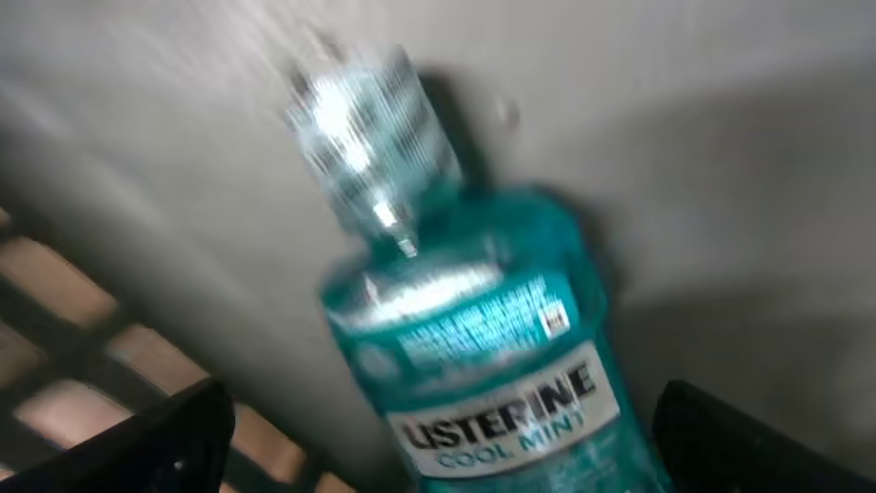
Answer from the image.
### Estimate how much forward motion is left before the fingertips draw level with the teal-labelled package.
0.021 m.

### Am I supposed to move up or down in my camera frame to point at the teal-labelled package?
Up.

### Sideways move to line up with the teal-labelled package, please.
Right: 0.007 m.

